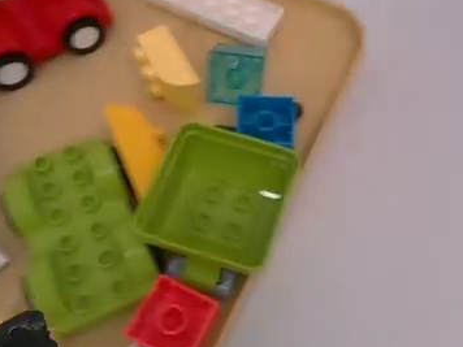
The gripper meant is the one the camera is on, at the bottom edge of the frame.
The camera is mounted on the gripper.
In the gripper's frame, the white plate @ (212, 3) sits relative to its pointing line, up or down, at 0.015 m up.
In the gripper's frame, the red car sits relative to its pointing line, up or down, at 0.009 m up.
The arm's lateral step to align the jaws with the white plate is 0.056 m to the left.
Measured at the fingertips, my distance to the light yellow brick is 0.227 m.
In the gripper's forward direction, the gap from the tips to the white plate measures 0.287 m.
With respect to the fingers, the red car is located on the left.
